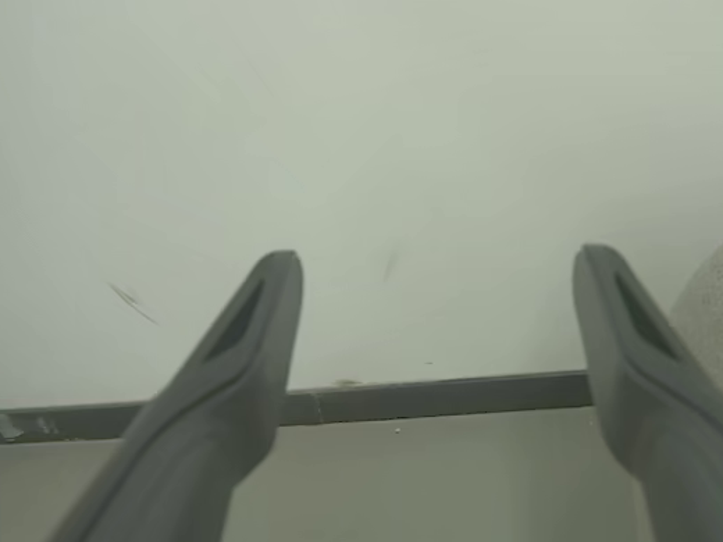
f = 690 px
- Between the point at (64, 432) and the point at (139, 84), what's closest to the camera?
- The point at (139, 84).
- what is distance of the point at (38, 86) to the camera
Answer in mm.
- 592 millimeters.
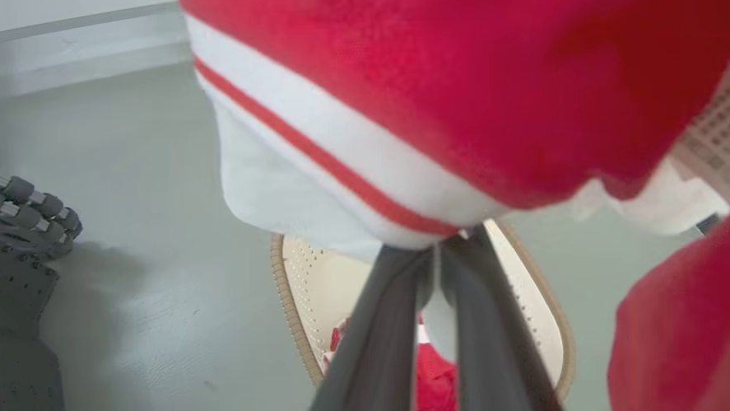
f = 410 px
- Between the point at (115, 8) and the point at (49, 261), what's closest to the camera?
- The point at (49, 261).
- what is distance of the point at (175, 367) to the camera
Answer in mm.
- 468 millimeters.
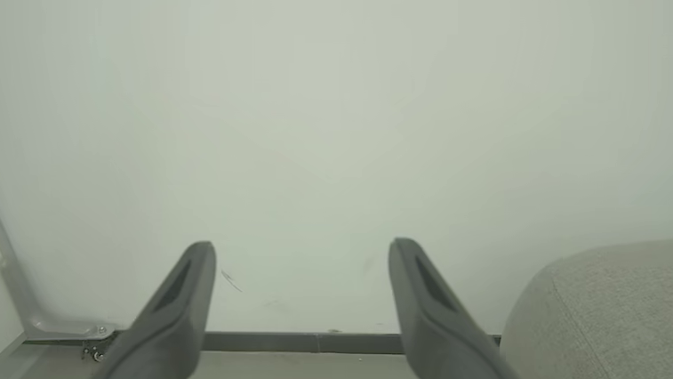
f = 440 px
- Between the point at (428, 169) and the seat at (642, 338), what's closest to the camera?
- The seat at (642, 338).
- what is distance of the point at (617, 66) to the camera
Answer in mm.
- 630 millimeters.
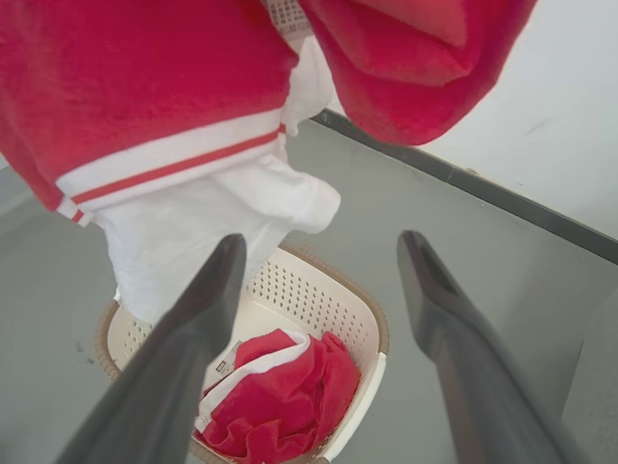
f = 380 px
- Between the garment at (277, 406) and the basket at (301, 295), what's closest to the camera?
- The garment.
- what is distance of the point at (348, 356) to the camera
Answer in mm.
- 475 millimeters.
